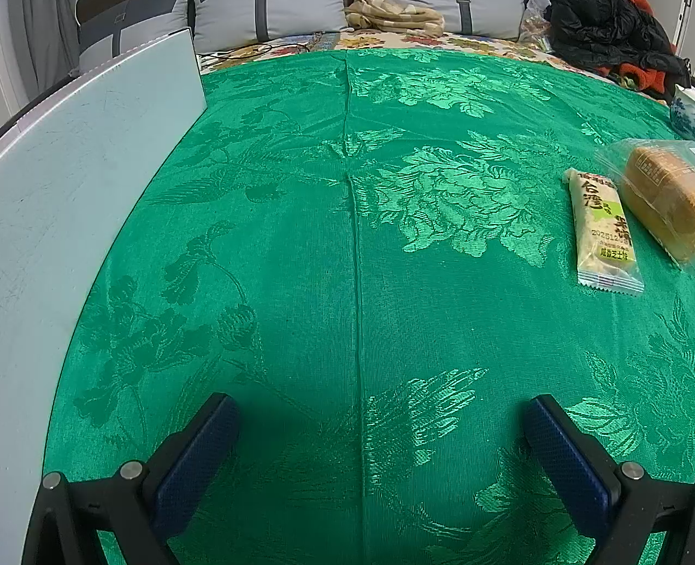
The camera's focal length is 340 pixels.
pixel column 285, row 49 z distance from camera (cm) = 76
pixel column 239, row 352 z distance from camera (cm) = 13
pixel column 447, row 416 z distance from camera (cm) = 10
